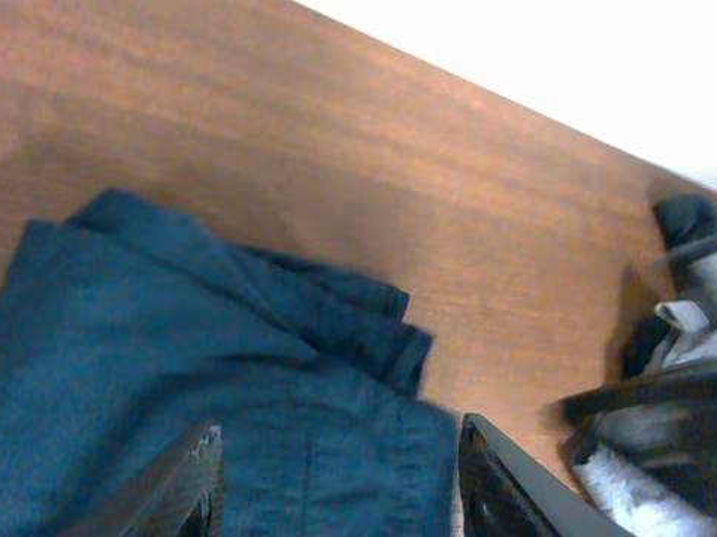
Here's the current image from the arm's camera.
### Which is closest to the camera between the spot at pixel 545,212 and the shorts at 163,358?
The shorts at 163,358.

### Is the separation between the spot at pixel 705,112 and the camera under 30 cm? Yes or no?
No.

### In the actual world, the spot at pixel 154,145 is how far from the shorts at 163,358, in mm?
138 mm.

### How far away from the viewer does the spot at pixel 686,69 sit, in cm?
50.4 cm.

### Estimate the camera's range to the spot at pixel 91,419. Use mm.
241 mm.

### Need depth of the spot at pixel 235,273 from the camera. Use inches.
11.8 in.

